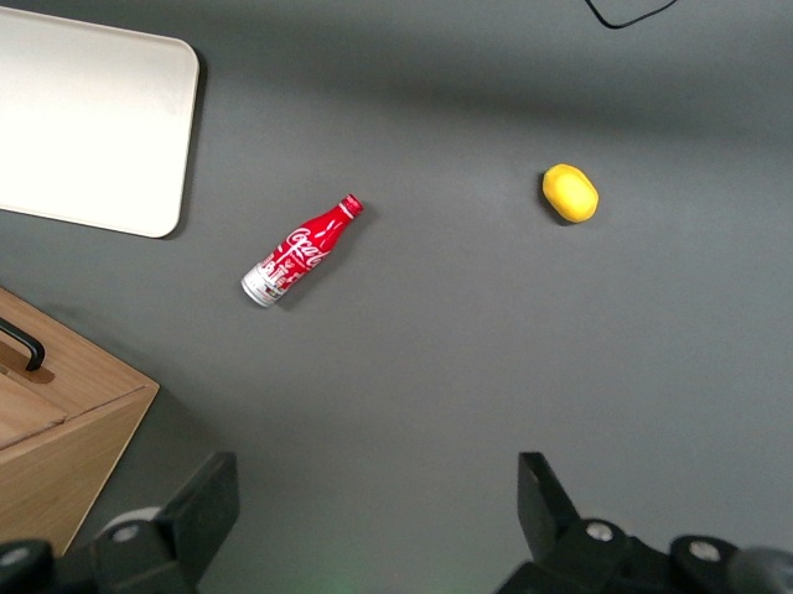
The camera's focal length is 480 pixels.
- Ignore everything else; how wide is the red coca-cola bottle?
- 5.3 centimetres
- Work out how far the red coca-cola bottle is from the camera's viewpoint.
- 61.9 centimetres
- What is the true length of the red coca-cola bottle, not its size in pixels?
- 19.2 centimetres
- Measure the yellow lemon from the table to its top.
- 4.5 centimetres
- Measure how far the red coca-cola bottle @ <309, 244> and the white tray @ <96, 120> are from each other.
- 35.9 centimetres
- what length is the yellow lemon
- 8.0 centimetres
